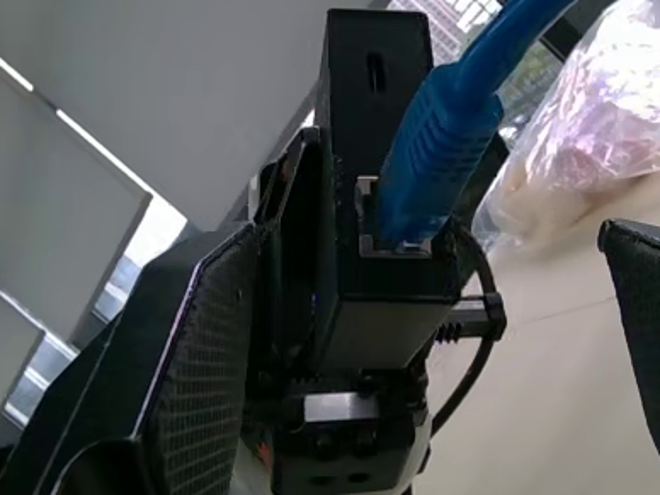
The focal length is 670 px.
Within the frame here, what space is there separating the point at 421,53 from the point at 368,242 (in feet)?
0.163

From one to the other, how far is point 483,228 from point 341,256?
1.841 ft

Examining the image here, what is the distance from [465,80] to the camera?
0.256 feet

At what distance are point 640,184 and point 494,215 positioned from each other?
0.147 meters

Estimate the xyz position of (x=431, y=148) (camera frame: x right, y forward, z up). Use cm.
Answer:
(1.3, 8.7, 1.3)

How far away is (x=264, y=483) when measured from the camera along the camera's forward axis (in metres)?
0.202

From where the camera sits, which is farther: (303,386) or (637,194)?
(637,194)

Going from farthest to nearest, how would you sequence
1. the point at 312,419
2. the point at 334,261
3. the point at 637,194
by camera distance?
1. the point at 637,194
2. the point at 312,419
3. the point at 334,261

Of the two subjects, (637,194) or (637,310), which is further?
(637,194)

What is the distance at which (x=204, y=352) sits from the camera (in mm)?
75

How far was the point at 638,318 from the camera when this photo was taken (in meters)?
0.090

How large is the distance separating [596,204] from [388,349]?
1.470 ft

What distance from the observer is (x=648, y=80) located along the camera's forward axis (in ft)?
1.518

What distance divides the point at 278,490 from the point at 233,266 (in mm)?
129

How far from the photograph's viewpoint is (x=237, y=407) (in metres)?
0.089

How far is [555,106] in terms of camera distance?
23.36 inches

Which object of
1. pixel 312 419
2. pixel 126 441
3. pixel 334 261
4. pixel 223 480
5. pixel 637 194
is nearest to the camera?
pixel 126 441

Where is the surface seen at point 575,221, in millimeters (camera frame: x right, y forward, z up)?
(207, 553, 21)

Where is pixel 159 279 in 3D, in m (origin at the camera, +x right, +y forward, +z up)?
(-0.019, 0.076, -0.003)

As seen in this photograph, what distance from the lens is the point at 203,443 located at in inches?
2.96

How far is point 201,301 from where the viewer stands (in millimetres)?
75

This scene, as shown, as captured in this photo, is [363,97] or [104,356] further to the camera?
[363,97]
